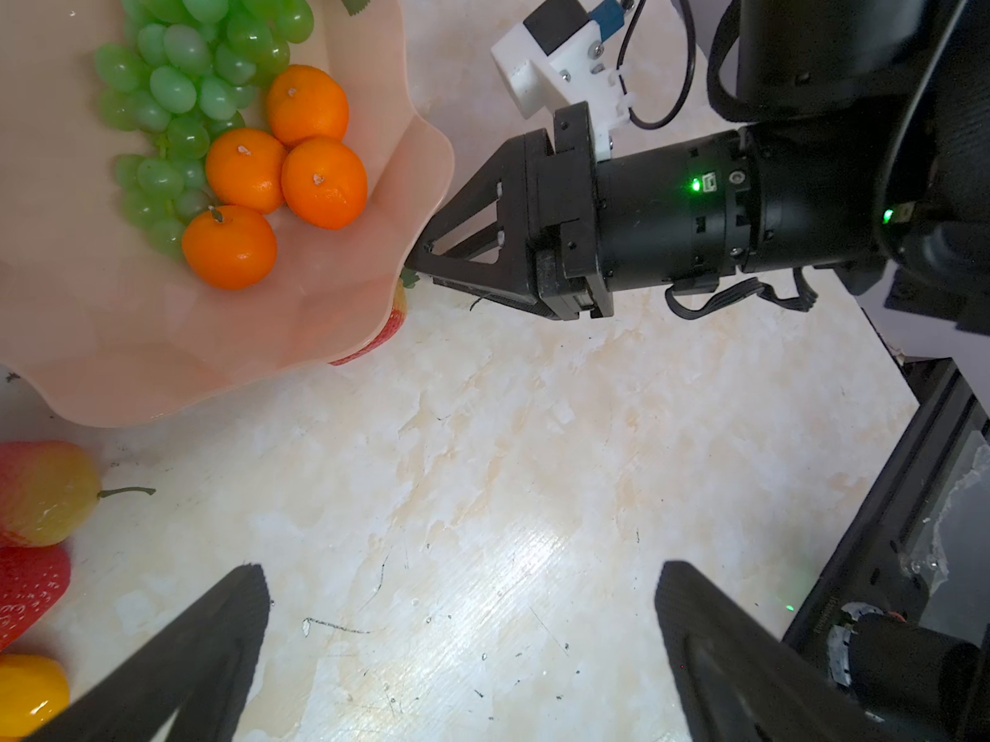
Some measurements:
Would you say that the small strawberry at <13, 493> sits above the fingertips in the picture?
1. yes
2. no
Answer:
1
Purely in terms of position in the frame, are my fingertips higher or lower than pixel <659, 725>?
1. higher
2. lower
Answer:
1
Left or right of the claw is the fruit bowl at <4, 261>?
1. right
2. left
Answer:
2
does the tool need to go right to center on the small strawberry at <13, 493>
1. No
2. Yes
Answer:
1
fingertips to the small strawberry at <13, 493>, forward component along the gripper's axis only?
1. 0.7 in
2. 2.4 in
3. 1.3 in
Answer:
2
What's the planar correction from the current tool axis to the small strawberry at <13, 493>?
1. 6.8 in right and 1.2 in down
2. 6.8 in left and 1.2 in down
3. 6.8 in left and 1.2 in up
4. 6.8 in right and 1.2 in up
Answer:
2
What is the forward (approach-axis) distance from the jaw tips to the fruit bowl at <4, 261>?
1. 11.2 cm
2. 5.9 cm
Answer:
1
